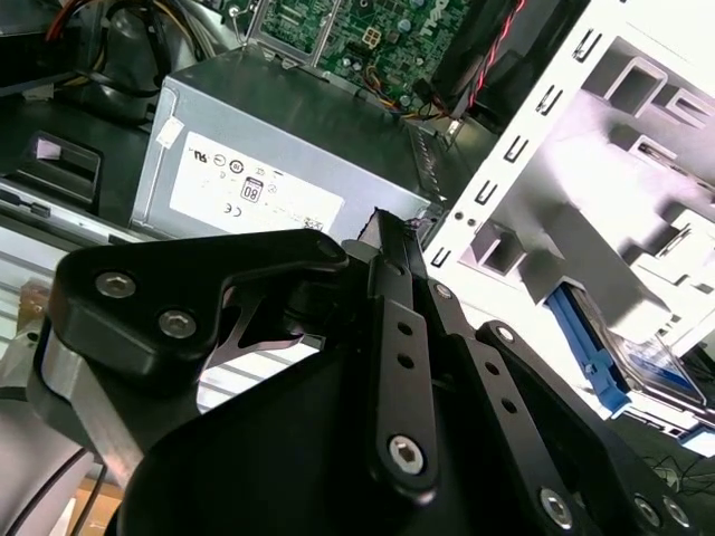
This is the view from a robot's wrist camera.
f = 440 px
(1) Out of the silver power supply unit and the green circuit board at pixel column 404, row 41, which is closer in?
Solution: The silver power supply unit.
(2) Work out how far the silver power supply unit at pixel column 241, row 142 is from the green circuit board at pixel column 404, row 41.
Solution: 163 mm.
